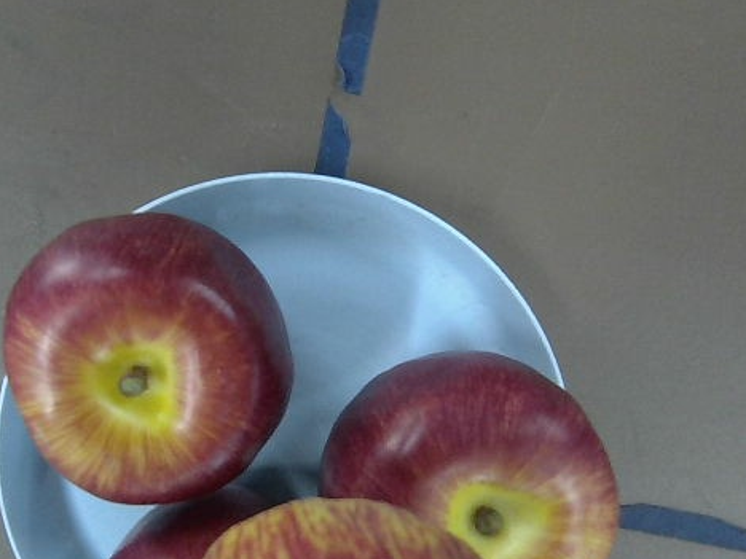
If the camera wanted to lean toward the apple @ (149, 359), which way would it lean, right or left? Left
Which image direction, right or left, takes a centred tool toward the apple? Left
